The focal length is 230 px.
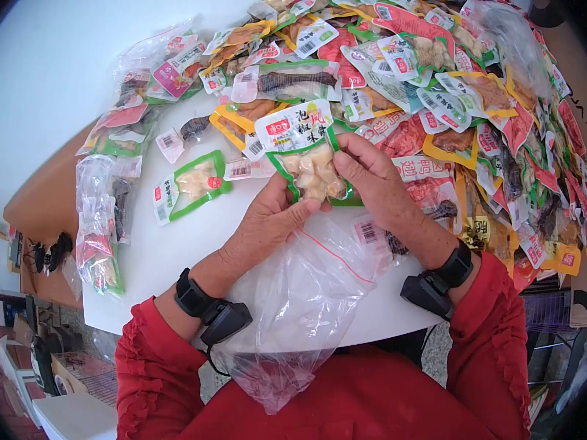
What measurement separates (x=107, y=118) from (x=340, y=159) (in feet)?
1.58

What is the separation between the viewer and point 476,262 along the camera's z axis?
195 millimetres

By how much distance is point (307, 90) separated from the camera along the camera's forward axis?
0.30 meters

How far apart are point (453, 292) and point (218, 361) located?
12.56 inches

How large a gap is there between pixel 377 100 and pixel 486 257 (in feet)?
0.84

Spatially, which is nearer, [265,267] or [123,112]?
[265,267]

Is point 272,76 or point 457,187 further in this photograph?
point 272,76

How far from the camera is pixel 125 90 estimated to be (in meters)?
0.32

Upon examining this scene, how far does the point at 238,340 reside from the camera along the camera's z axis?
0.25 m

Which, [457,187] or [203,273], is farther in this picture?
[457,187]

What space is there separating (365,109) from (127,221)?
1.385 ft

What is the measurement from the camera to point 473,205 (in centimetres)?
24.9

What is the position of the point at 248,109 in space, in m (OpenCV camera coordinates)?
(-0.063, -0.160, 0.295)

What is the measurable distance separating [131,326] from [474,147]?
0.51 meters

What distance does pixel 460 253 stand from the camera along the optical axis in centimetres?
20.0

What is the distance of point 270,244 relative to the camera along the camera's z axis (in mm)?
228

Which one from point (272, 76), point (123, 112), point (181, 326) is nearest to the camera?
point (181, 326)

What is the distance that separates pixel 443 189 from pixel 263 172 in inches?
10.08

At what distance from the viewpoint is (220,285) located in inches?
9.31

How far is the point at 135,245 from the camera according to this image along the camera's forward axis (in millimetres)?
310

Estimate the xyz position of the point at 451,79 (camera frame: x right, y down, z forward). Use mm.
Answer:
(218, -189, 204)

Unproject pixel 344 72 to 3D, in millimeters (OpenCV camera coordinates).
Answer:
(82, -231, 294)

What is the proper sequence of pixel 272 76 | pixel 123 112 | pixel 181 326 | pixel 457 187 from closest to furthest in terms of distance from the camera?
pixel 181 326, pixel 457 187, pixel 272 76, pixel 123 112
